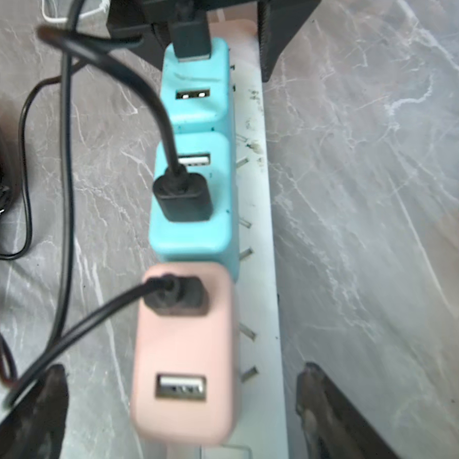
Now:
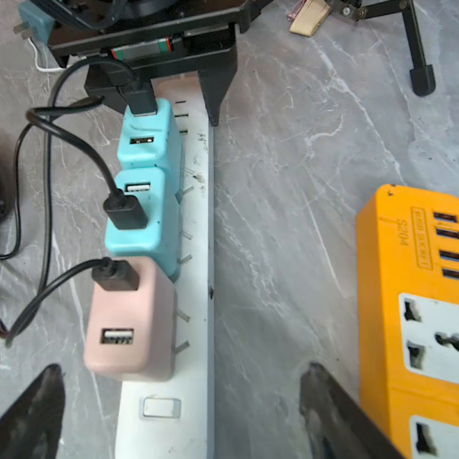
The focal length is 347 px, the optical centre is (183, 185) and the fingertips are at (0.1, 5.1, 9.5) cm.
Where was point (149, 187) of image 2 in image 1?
[209, 160]
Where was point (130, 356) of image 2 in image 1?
[202, 421]
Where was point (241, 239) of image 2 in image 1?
[312, 237]
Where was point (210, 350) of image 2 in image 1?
[284, 380]
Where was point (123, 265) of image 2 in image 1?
[194, 285]
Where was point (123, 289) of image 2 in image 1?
[186, 316]
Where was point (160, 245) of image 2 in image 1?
[230, 244]
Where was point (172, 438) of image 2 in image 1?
out of view
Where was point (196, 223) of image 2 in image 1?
[255, 207]
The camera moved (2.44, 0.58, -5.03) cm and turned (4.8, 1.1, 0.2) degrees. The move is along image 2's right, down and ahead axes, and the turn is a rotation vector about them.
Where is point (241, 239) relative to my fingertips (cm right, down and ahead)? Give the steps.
Same point in image 1: (312, 237)
Lens distortion: small
With the camera's turn undone = (312, 237) rotated by (-4.8, -1.1, -0.2) degrees = (307, 266)
Parallax in x = 307 − 241 = 66 px
Pixels from centre = 307 − 183 = 124 px
Depth = (focal length × move right − pixels from centre × move ahead) / parallax = (347 × 2.44 − 124 × (-5.03)) / 66 = (846.68 − (-623.72)) / 66 = 1470.4 / 66 = 22.3 cm
Right of the camera ≈ 3.7 cm
Down from the camera ≈ 3.3 cm
From the fingertips = (right, down, depth) − fingertips = (3.7, 3.3, 22.3) − (0.1, 5.1, 9.5) = (3.6, -1.8, 12.8) cm
If I closed now, would that point be between the fingertips? no
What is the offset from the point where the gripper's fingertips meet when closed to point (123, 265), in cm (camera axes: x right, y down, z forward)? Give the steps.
Same point in image 1: (194, 285)
Lens distortion: small
With the camera's turn undone = (194, 285) rotated by (-4.8, -1.1, -0.2) degrees = (188, 317)
Parallax in x = 188 − 123 = 65 px
Pixels from centre = 188 − 183 = 5 px
Depth = (focal length × move right − pixels from centre × move ahead) / parallax = (347 × 2.44 − 5 × (-5.03)) / 65 = (846.68 − (-25.15)) / 65 = 871.83 / 65 = 13.4 cm
Right of the camera ≈ -2.3 cm
Down from the camera ≈ 2.9 cm
From the fingertips = (right, down, depth) − fingertips = (-2.3, 2.9, 13.4) − (0.1, 5.1, 9.5) = (-2.4, -2.2, 3.9) cm
If I closed now, would that point be between the fingertips? no
